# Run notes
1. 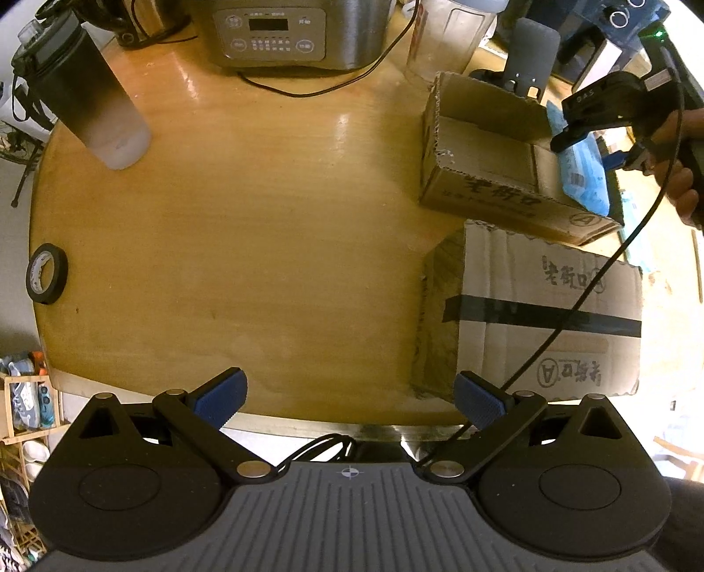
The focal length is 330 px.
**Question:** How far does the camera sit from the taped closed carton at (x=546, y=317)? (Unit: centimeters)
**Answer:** Roughly 22.0 centimeters

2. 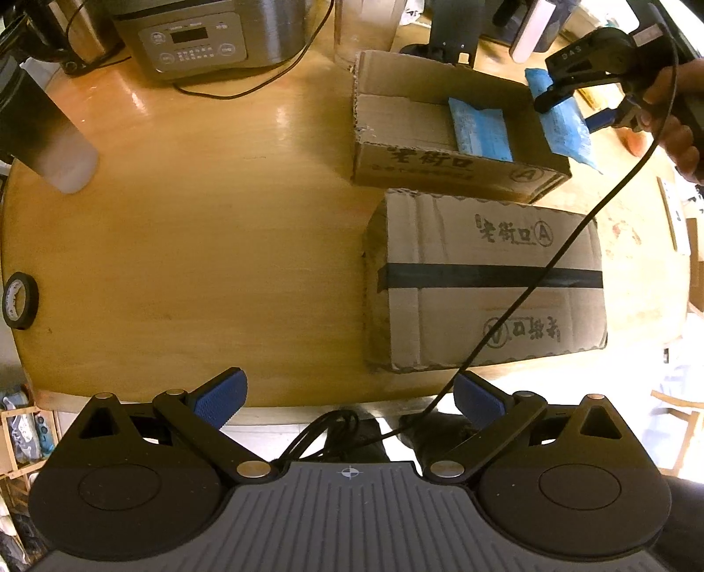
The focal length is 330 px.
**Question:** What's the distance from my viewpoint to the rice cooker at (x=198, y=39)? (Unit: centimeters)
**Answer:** Roughly 22.6 centimeters

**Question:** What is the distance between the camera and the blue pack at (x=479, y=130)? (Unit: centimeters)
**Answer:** Roughly 31.7 centimeters

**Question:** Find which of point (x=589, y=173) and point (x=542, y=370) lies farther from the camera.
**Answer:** Point (x=589, y=173)

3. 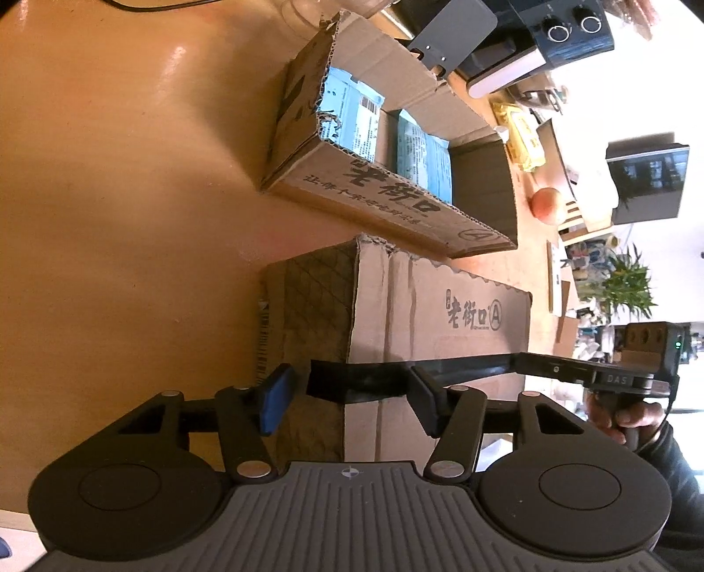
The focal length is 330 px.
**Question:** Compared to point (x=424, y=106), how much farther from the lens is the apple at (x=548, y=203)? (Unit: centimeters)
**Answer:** Roughly 24.6 centimeters

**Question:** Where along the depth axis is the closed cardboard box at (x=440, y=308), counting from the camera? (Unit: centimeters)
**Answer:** Roughly 17.9 centimeters

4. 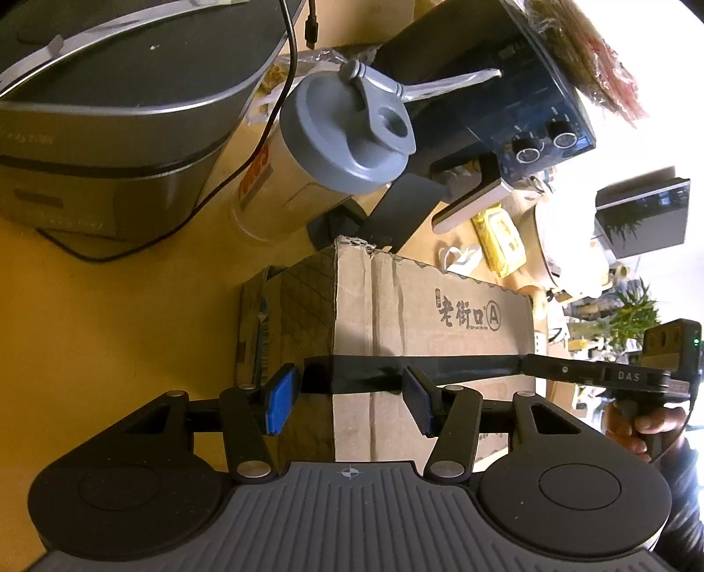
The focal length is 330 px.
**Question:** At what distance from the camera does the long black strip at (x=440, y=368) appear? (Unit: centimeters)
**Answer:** Roughly 17.0 centimeters

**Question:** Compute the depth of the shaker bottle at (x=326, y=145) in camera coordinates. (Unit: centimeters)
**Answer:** Roughly 16.7 centimeters

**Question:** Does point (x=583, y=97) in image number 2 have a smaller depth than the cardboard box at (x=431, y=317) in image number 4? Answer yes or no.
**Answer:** No

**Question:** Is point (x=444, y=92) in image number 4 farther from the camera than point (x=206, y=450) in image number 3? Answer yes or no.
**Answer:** Yes

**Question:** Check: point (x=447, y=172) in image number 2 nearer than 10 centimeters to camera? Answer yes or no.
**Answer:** No

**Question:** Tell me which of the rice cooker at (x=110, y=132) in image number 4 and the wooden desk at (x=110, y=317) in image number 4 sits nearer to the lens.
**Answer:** The rice cooker

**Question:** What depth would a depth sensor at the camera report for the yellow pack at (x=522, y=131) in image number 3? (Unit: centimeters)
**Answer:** Roughly 48.3 centimeters

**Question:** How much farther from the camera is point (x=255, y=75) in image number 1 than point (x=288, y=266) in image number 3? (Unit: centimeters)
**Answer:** 15.4 centimeters

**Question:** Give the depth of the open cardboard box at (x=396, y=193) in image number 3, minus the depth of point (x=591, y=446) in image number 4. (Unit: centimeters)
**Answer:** 14.2 centimeters

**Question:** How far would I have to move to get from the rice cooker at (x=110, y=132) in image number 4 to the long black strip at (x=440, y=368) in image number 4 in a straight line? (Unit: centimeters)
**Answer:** Roughly 19.4 centimeters

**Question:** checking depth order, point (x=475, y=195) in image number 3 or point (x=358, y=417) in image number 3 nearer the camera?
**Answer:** Point (x=358, y=417) in image number 3

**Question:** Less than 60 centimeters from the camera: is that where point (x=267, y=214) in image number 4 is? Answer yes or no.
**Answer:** Yes

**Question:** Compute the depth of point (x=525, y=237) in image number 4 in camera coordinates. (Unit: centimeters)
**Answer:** Roughly 59.1 centimeters

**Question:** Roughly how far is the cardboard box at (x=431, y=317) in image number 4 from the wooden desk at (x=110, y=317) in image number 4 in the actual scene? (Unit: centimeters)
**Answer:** Roughly 25.1 centimeters

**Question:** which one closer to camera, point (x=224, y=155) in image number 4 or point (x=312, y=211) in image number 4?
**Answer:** Point (x=312, y=211) in image number 4

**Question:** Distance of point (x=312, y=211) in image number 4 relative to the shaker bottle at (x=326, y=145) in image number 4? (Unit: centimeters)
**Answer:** Roughly 8.2 centimeters

